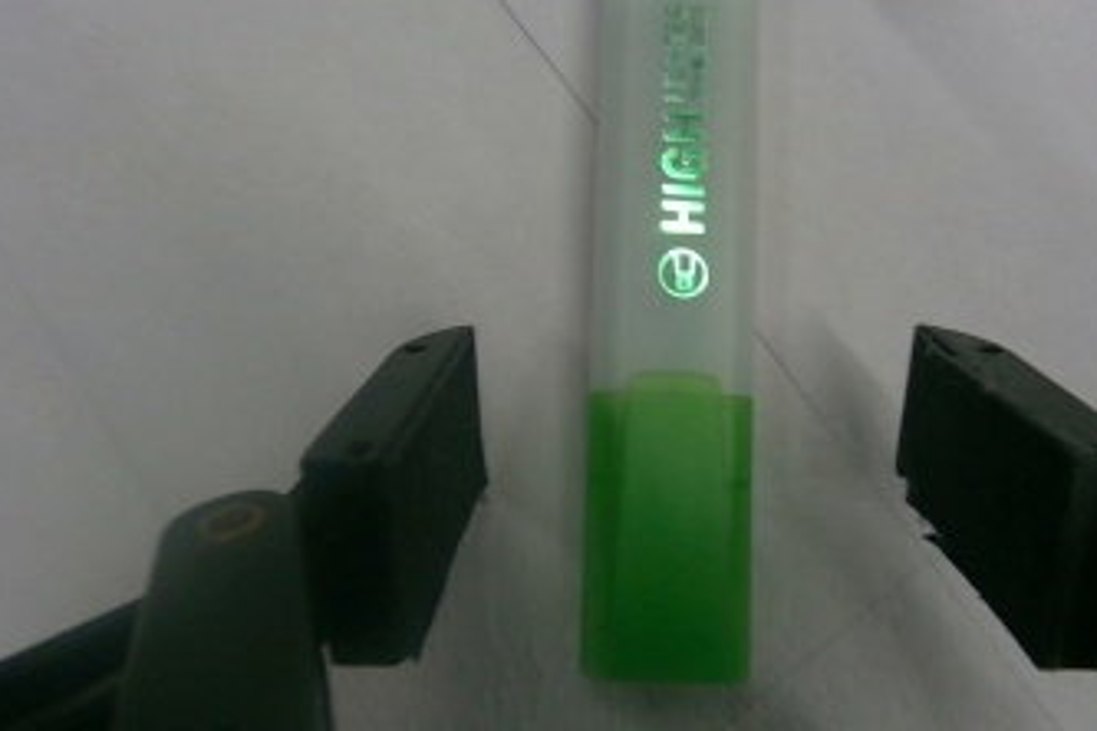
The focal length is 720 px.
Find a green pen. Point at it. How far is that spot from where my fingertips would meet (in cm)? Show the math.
Where the fingertips would meet: at (684, 377), depth ≈ 11.2 cm
Green pen: at (673, 370), depth ≈ 10.0 cm
Ahead = object depth - fingertip depth = 10.0 - 11.2 = -1.2 cm
Right of the fingertips ≈ -0.3 cm
Down from the fingertips ≈ -0.2 cm
Straight-line distance = √(ahead² + right² + down²) = √((-1.2)² + (-0.3)² + (-0.2)²) = 1.3 cm
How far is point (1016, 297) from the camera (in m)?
0.12
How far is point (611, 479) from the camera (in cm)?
9.8
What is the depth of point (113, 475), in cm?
11.0
